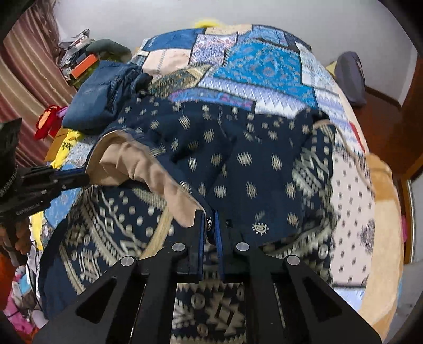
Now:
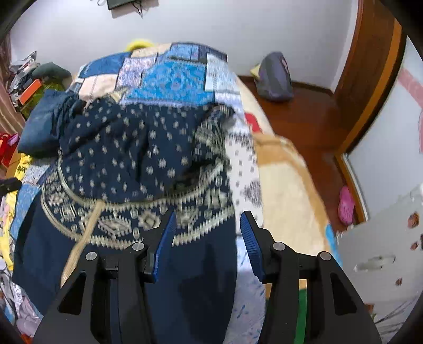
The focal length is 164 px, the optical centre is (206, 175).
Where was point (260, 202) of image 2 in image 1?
[372, 248]
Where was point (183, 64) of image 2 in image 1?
[274, 48]
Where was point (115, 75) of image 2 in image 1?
[188, 51]
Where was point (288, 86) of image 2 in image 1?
[363, 90]
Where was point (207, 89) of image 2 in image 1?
[304, 83]
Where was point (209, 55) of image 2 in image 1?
[297, 43]
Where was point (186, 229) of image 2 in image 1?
hidden
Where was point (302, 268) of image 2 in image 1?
on the gripper
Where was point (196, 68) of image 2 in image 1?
[289, 55]
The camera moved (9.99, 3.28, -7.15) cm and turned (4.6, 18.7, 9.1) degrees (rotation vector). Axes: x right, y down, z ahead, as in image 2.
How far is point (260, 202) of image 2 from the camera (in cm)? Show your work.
Match in image 1: (372, 248)
Lens distortion: too large to triangulate
Depth by eye ≈ 23.9 cm
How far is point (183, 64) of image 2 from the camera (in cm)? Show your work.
Match in image 1: (274, 48)
Lens distortion: too large to triangulate
Depth by eye ≈ 48.2 cm
